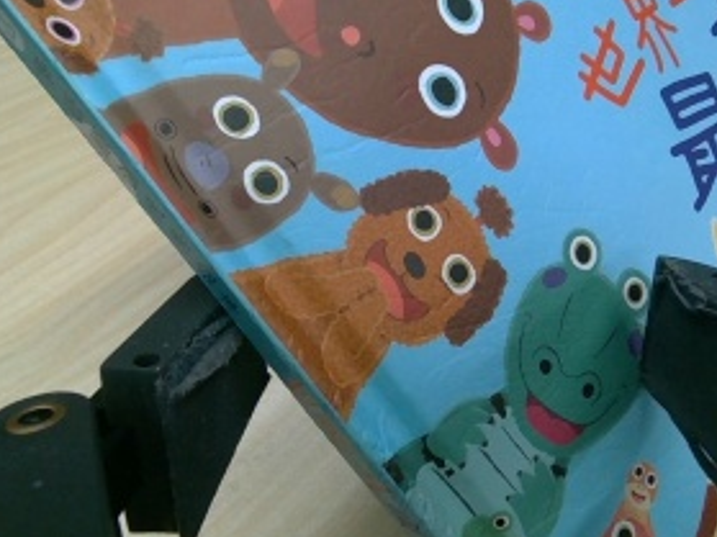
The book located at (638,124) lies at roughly 0.098 m from the camera.
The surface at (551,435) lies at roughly 0.085 m from the camera.
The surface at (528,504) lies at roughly 0.083 m from the camera.
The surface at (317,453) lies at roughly 0.181 m from the camera.
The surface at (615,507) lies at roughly 0.088 m from the camera.
